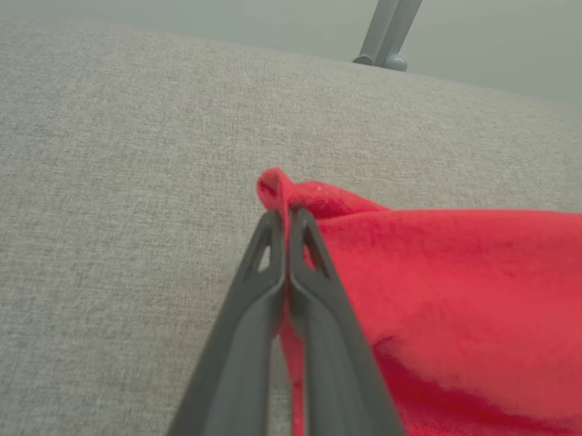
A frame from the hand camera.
what is distance of the spot at pixel (471, 29) to the camera
Answer:
~0.615 m
what is distance of the spot at pixel (416, 31) to the camera
Answer:
~0.615 m
what is distance of the spot at pixel (407, 56) to the camera
Answer:
~0.650 m
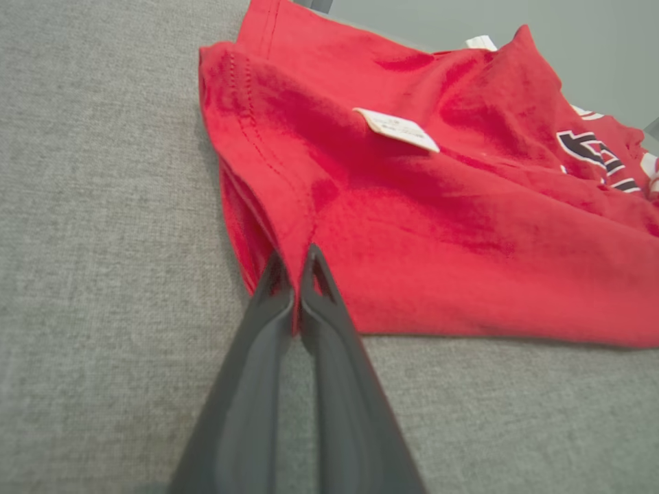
what is distance of the spot at pixel (353, 280) to the camera
Answer:
~0.113 m
what is distance of the spot at pixel (209, 341) to the camera
Answer:
~0.089 m
what is distance of the spot at pixel (579, 192) to the camera
Answer:
~0.189 m
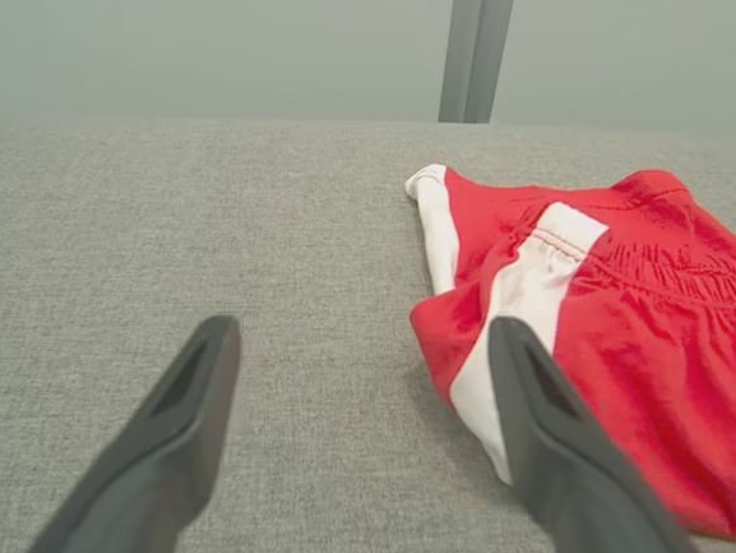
what is distance of the spot at pixel (244, 133) to the camera
Answer:
~0.412 m
what is distance of the spot at pixel (704, 359) to the camera
Answer:
~0.207 m
what is distance of the spot at pixel (50, 359) to the camera
Answer:
~0.223 m
